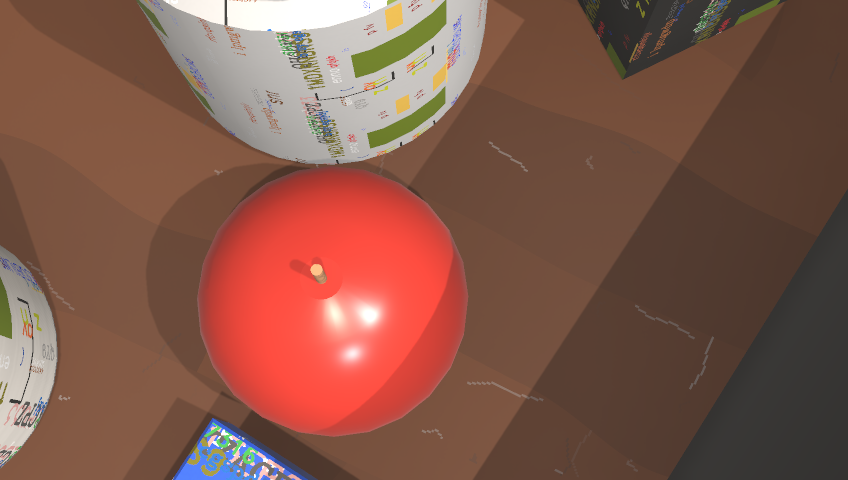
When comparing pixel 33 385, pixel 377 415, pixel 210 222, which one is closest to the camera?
pixel 377 415

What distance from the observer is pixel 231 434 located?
0.278 meters

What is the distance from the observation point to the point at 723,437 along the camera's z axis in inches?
10.50

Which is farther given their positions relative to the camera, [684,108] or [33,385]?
[684,108]

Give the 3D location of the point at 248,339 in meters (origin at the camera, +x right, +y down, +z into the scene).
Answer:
(-0.039, 0.022, 0.255)

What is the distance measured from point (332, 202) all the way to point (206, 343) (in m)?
0.046

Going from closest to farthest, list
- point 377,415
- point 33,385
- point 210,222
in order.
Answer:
point 377,415
point 33,385
point 210,222

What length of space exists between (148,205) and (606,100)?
0.132m

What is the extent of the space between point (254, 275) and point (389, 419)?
4.8cm

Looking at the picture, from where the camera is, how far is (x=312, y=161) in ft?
1.025

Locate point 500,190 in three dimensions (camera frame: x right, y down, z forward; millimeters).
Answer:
(21, -14, 319)

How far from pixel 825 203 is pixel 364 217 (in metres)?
0.137

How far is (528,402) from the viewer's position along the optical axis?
306 mm

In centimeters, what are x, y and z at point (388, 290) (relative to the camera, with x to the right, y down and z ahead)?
(-0.8, 1.1, 25.4)

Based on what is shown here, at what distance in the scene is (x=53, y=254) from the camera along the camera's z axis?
1.038 feet

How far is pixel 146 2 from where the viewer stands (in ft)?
0.781

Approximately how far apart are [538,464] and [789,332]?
0.245 feet

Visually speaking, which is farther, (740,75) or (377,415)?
(740,75)

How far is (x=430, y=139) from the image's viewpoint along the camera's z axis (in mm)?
322

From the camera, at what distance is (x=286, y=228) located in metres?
0.257

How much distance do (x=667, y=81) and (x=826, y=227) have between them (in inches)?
2.34

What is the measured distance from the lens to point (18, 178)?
1.054 ft

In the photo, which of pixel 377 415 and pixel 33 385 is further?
pixel 33 385
